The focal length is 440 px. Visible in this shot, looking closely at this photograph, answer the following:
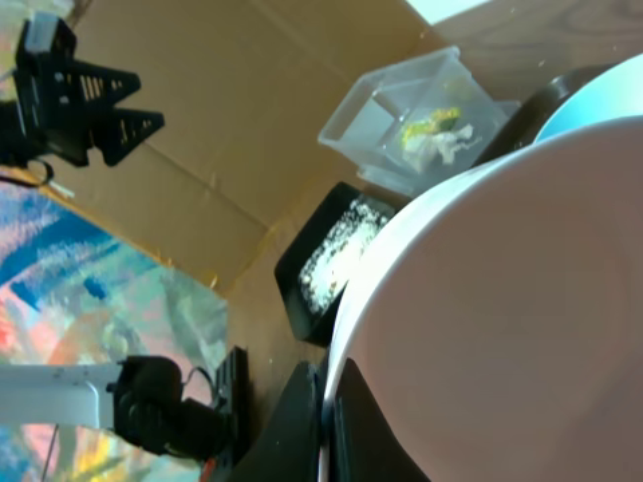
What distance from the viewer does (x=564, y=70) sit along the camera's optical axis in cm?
44.2

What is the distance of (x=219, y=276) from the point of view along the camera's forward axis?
3.573 feet

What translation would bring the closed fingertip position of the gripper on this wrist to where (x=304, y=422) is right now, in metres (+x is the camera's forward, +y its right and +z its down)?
(-0.030, -0.001, -0.007)

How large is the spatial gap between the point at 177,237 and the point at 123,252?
5.17 inches

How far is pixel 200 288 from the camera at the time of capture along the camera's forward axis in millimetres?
1091

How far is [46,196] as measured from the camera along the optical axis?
37.94 inches

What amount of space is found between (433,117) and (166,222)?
0.690 metres

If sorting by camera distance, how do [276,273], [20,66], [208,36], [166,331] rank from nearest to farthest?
1. [20,66]
2. [276,273]
3. [208,36]
4. [166,331]

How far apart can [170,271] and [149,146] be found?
0.993 feet

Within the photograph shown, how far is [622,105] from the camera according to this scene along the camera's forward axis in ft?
0.963

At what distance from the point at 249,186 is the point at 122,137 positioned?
57.7 centimetres

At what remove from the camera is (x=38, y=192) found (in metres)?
0.957

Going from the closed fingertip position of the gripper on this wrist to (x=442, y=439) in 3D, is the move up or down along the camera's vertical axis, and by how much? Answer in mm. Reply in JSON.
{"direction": "down", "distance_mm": 24}

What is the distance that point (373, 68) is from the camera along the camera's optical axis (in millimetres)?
1012

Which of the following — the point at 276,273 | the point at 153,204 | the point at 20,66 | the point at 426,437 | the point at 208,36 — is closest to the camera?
the point at 426,437

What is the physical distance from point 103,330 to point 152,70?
634 millimetres

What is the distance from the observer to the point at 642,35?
378 mm

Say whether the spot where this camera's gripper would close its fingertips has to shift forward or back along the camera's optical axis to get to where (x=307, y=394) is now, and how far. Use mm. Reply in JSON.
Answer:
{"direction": "back", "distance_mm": 20}

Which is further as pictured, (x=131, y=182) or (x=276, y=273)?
(x=131, y=182)

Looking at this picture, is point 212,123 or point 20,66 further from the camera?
point 212,123

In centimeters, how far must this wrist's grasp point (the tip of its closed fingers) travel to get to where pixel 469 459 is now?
6.5

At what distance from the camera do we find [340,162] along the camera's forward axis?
0.938m

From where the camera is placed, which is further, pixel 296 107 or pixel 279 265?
pixel 296 107

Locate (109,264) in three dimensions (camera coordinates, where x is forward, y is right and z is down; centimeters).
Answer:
(103.4, -50.9, 5.6)

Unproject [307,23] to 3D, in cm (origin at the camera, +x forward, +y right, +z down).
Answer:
(95.5, -3.1, -48.2)

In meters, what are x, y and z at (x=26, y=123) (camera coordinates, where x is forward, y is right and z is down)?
(0.366, -0.253, -0.100)

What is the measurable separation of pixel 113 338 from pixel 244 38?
0.787 m
